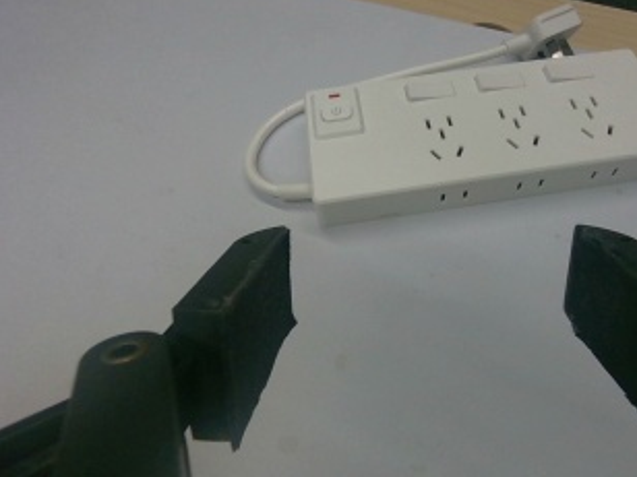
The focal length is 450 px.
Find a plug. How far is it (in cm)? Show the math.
Position in the image: (538, 44)
Edges: (517, 35), (576, 29)
Size in pixels = sqrt((576 - 517)**2 + (35 - 29)**2) = 59 px
Real size ~ 4.0 cm
Depth = focal length * real size / size in pixels = 450 * 4.0 / 59 = 30.5 cm
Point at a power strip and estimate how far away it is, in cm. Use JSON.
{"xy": [453, 139], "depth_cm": 25.5}
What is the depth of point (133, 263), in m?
0.250
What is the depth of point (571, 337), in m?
0.219
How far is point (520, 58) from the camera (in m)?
0.321
